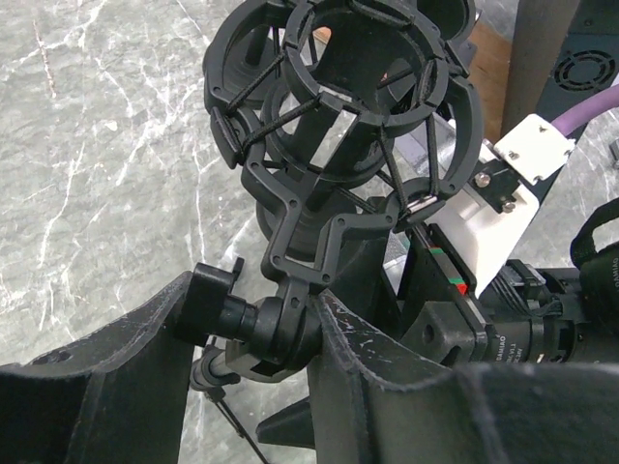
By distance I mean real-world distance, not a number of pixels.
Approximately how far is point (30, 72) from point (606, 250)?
50.5cm

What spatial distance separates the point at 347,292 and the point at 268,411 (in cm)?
17.8

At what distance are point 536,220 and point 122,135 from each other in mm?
514

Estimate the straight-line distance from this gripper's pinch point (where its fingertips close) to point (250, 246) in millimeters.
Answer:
273

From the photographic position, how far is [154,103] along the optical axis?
442 mm

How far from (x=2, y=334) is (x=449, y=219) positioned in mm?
347

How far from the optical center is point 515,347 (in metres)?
0.21

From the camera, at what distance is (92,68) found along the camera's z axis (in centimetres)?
43.3

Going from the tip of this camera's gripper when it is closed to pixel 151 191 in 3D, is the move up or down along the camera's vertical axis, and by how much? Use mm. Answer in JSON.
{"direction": "up", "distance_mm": 58}

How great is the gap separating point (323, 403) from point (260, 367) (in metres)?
0.05

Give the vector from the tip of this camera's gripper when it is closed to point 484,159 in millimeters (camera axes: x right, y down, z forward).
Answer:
(88, -47, 22)

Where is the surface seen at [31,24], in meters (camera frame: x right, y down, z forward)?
(-0.304, -0.228, 0.427)

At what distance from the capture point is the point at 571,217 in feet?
1.93

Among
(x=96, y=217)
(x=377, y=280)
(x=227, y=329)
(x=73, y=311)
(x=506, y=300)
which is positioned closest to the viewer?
(x=227, y=329)

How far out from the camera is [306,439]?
209 mm

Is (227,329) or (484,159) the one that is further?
(484,159)

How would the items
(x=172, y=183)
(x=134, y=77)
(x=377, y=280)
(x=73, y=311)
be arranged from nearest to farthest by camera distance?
(x=377, y=280)
(x=73, y=311)
(x=172, y=183)
(x=134, y=77)

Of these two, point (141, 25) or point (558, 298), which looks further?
point (141, 25)

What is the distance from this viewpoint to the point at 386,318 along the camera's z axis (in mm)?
251

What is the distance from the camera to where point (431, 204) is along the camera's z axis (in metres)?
0.16

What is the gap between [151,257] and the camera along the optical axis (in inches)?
14.97

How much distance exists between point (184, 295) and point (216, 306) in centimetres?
1.0

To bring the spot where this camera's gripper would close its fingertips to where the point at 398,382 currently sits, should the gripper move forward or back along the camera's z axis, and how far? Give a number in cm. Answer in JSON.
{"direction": "back", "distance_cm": 8.2}

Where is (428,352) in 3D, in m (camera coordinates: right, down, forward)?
(0.047, 0.048, 0.172)

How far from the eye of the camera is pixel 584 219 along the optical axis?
596 millimetres

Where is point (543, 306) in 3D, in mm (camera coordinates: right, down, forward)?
(115, 37, 216)

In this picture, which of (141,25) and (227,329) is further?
(141,25)
